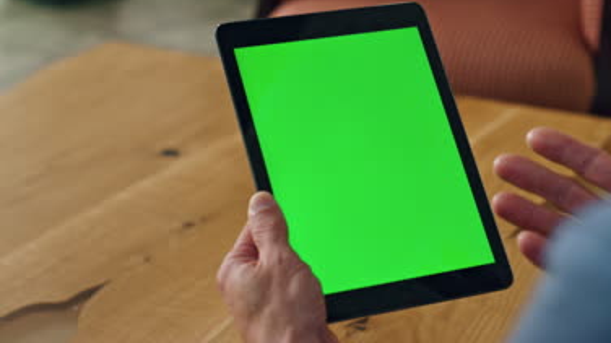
> The tablet at 366,156 — depth? Tell me briefly.
Around 1.30m.
> What's the tablet at 366,156's width? Answer in a sentence.
I'd put it at 0.16m.
> What length does the tablet at 366,156 have? Tell me briefly.
About 0.27m, I think.
